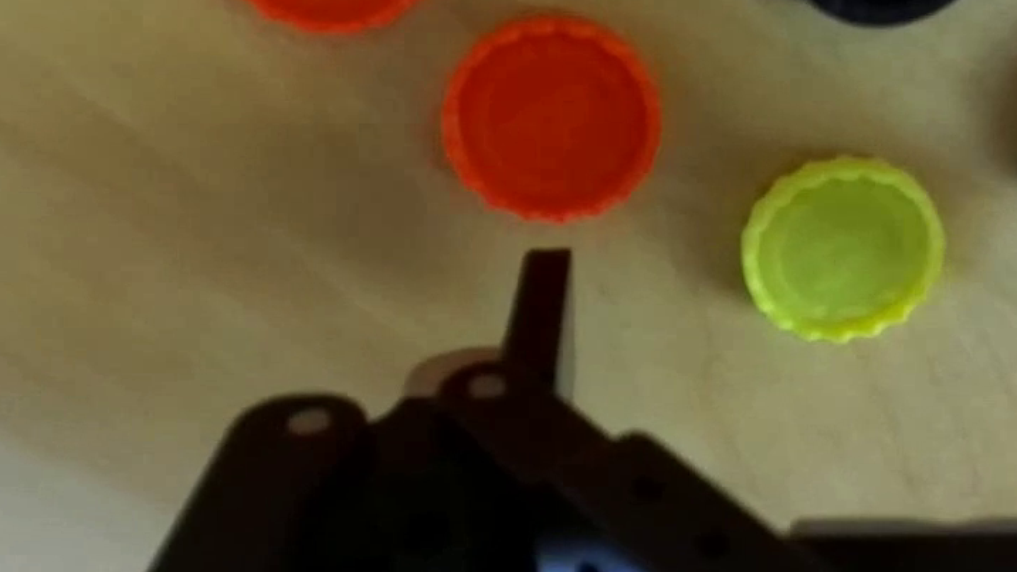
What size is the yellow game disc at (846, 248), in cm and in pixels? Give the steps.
True size ≈ 3.1 cm
Edge pixels: (744, 267), (942, 231)
Size in pixels = √((942 − 744)² + (267 − 231)²) = 201 px
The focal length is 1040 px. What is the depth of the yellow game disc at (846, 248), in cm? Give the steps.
Distance from the camera = focal length × true size / size in pixels = 1040 × 3.1 / 201 = 16.0 cm
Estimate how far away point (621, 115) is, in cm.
15.3
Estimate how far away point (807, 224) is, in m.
0.163
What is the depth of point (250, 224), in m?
0.165
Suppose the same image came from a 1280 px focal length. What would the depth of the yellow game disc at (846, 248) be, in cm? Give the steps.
Distance from the camera = focal length × true size / size in pixels = 1280 × 3.1 / 201 = 19.7 cm
